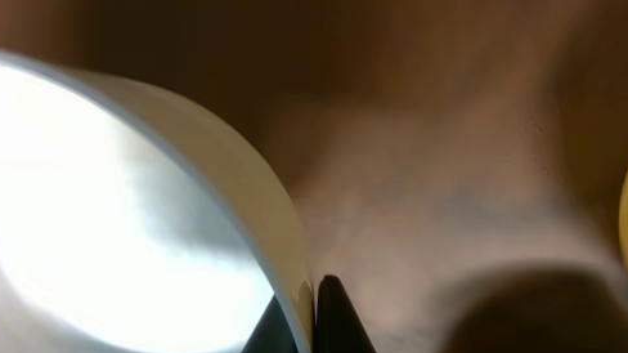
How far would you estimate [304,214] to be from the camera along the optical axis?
17.3 cm

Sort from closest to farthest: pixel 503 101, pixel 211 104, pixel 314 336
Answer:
pixel 314 336, pixel 503 101, pixel 211 104

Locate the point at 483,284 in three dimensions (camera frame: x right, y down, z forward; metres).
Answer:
(0.065, 0.041, 0.164)

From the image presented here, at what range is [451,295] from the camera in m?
0.168

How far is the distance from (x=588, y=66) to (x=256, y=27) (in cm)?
11.8

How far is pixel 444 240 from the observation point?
163 mm

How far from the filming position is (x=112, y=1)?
0.168 meters

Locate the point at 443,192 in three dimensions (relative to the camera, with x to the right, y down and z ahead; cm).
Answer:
(4.9, 0.6, 15.9)

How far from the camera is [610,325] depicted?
0.518 ft

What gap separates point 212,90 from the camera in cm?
16.8

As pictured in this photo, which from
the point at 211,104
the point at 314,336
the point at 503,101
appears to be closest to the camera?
the point at 314,336

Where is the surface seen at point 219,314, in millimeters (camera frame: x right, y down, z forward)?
(-28, 40, 123)

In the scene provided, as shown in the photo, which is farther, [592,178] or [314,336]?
[592,178]

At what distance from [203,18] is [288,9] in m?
0.035

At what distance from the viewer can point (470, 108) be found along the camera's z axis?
0.492 feet

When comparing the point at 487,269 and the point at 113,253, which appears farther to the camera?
the point at 487,269

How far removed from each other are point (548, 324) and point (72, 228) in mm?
170

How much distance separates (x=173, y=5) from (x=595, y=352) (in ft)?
0.693

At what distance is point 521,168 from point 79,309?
15.5cm

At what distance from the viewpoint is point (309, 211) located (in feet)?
0.564

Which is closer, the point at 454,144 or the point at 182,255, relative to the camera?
the point at 182,255

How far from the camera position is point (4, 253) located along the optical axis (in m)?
0.121

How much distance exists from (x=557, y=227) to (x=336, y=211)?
0.081m
